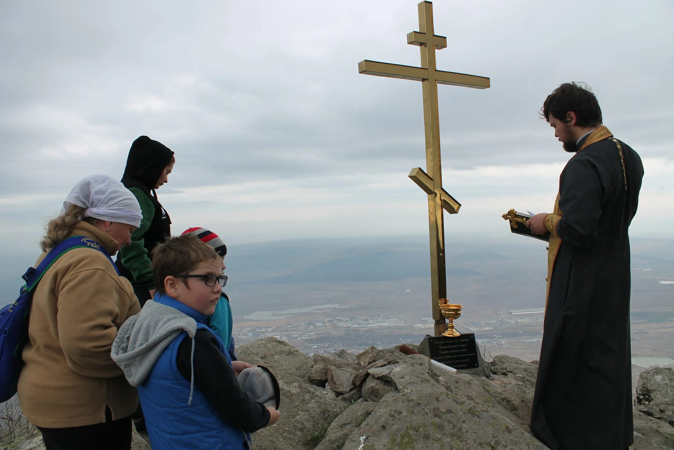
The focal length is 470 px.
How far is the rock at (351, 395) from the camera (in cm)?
370.1
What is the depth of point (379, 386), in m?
3.36
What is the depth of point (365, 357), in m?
4.49
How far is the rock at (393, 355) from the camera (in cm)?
438.3
